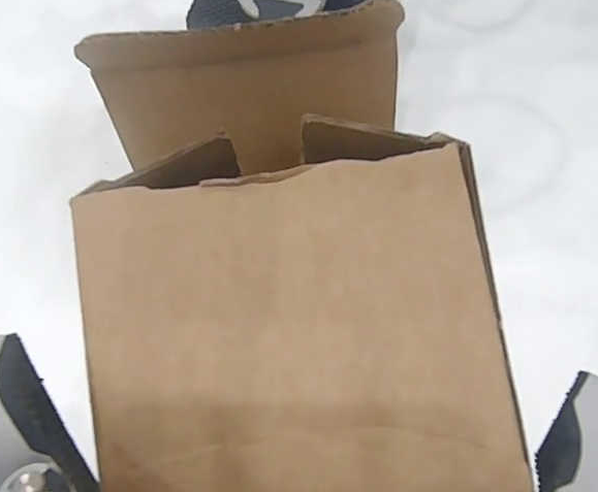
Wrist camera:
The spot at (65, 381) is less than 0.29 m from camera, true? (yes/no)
yes
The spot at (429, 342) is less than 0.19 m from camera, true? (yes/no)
yes
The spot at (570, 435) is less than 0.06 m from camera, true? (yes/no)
no
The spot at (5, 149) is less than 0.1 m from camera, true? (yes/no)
no
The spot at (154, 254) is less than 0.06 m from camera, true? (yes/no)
no
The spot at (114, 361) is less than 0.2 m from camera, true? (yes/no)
yes
